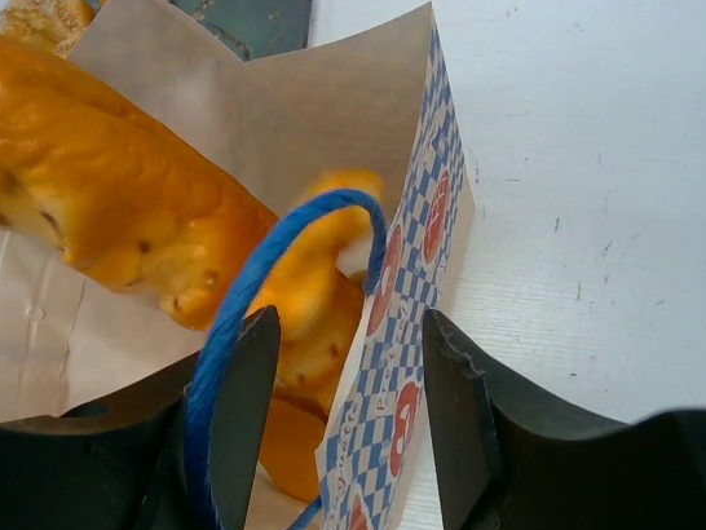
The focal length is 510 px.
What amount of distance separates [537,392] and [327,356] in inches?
8.00

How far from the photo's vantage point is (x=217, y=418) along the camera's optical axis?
0.09 meters

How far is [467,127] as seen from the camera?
0.46 metres

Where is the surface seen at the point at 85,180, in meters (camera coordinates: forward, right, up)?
(0.189, -0.098, 0.031)

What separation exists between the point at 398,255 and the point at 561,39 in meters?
0.36

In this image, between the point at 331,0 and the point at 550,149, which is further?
the point at 331,0

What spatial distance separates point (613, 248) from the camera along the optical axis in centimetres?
41.9

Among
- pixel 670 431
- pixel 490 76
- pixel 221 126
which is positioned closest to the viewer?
pixel 670 431

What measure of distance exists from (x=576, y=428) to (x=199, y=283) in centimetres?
20.4

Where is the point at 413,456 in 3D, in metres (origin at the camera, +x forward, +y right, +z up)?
(0.418, 0.050, -0.159)

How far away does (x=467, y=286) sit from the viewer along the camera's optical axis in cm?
44.0

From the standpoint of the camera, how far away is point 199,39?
0.825 feet

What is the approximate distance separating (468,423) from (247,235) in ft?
0.61

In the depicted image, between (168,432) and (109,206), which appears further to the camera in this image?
(109,206)

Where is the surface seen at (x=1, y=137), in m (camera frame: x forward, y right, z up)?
(0.171, -0.117, 0.043)

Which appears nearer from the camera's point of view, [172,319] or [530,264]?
[172,319]

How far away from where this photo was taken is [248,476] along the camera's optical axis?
11.7 centimetres

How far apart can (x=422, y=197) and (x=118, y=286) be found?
14.3 cm

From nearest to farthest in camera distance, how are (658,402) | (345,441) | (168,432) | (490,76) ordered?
(168,432)
(345,441)
(658,402)
(490,76)

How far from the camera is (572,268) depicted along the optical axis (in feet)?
1.39

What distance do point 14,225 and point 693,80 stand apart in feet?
1.67

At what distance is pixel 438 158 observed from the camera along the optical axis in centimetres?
23.9

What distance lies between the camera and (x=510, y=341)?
42.4cm
